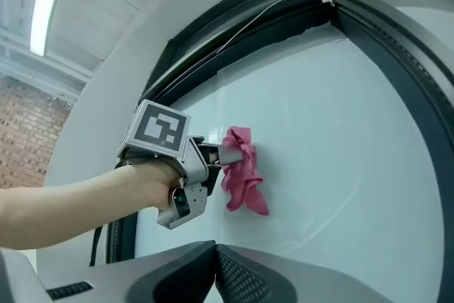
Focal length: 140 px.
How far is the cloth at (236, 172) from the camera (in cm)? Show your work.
Actual span: about 6.1 cm
Edges: (224, 175), (257, 169)
Span in the image = sqrt((257 - 224)^2 + (175 - 169)^2) = 34 px
Distance = focal length * actual span / span in the image = 140 * 6.1 / 34 = 25.1 cm
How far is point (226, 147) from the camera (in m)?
0.227
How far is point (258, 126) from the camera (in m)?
0.288
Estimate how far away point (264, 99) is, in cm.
29.7
